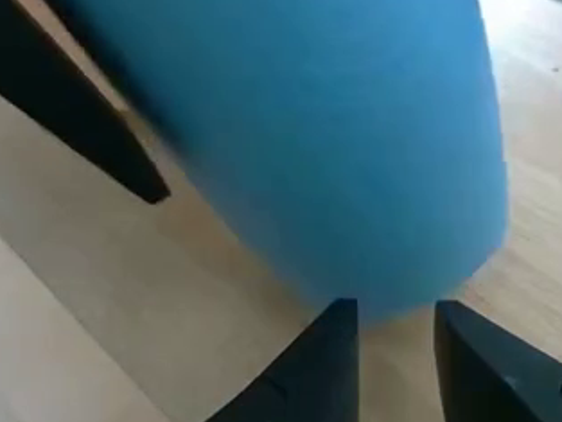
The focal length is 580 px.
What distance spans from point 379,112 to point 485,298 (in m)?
0.068

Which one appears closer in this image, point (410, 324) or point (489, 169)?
point (489, 169)

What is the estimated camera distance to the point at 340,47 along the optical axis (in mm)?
86

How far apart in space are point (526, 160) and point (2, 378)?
28.4 centimetres

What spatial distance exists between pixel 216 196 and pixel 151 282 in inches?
2.22

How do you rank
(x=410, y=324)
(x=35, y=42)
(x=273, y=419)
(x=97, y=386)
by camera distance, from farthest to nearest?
(x=97, y=386)
(x=410, y=324)
(x=35, y=42)
(x=273, y=419)

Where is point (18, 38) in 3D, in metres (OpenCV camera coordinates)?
(-0.035, -0.023, 0.083)

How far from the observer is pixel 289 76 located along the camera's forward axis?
3.46 inches

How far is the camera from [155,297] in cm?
15.7

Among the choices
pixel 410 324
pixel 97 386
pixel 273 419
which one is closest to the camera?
pixel 273 419

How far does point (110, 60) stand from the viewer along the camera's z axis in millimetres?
95

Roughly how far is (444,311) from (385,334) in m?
0.039

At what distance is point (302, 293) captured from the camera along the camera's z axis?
0.127 meters

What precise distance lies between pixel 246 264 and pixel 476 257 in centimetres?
6.1

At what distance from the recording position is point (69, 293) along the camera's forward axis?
0.162 metres

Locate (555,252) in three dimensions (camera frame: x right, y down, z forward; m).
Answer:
(0.071, 0.011, 0.143)

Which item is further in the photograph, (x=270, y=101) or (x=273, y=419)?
(x=270, y=101)

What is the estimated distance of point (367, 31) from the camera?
86mm

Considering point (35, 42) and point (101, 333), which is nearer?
point (35, 42)

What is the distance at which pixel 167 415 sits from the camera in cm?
13.6

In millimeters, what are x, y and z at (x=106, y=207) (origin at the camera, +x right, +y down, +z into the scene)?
(-50, -1, 180)

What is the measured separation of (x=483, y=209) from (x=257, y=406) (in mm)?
74

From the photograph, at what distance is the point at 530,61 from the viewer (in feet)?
0.627
